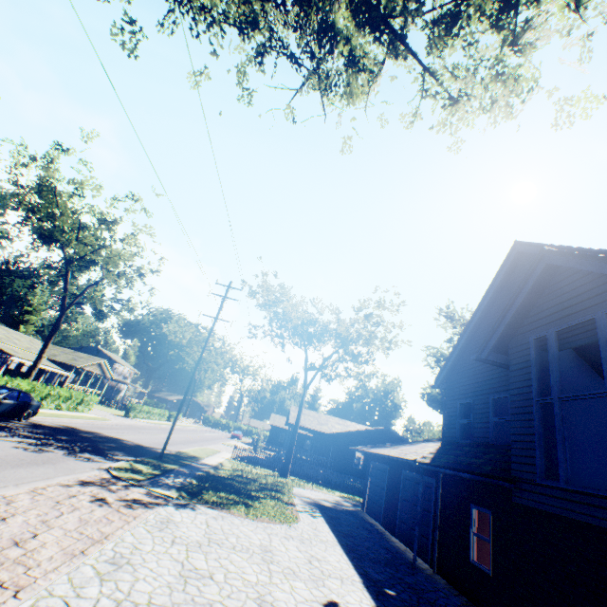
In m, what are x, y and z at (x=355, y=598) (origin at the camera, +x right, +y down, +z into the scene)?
(1.24, 7.09, 7.28)

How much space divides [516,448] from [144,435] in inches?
1115

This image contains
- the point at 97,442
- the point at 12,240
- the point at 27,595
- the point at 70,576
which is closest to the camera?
the point at 27,595

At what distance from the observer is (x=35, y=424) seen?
17906 mm

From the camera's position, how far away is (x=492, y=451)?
370 inches

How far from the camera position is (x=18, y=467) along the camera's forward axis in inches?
385

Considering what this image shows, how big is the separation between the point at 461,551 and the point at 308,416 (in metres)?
26.6

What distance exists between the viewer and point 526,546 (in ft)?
25.7

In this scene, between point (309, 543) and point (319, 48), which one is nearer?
point (319, 48)

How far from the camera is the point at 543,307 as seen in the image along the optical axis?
7.94 m

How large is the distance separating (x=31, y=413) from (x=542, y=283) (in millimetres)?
25440

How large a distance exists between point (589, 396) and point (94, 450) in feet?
64.7

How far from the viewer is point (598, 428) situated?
44.7 feet

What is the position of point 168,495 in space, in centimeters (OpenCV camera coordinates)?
(-494, 702, 1109)

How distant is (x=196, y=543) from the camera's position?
7.86 m

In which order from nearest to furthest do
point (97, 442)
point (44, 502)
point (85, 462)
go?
point (44, 502) < point (85, 462) < point (97, 442)

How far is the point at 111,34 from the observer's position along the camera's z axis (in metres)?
8.28

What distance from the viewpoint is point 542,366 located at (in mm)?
8500

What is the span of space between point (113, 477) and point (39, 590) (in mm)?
7901

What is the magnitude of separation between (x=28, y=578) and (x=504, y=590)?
10832 mm

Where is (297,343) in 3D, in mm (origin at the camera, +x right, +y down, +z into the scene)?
(-686, 4487, 33781)

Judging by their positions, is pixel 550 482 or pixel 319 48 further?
pixel 319 48

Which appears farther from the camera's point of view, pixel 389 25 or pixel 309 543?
pixel 309 543
